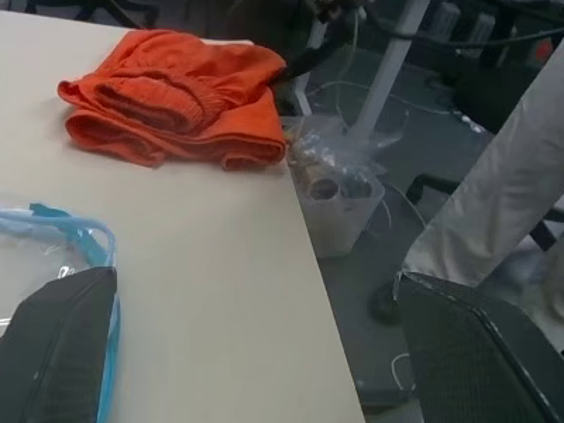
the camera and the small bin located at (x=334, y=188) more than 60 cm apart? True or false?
True
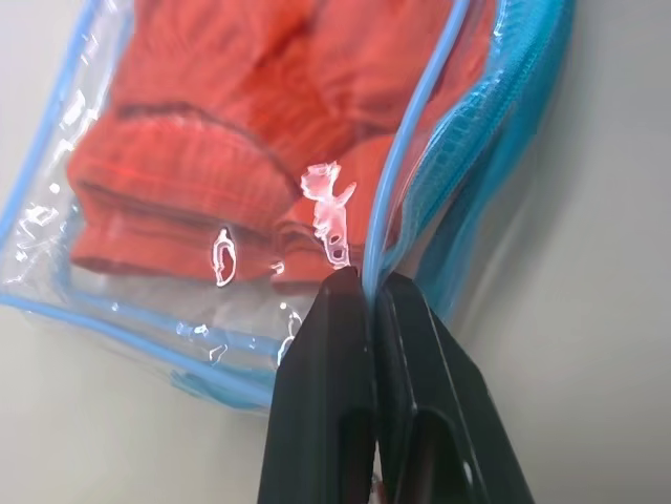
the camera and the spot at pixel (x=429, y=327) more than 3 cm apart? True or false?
True
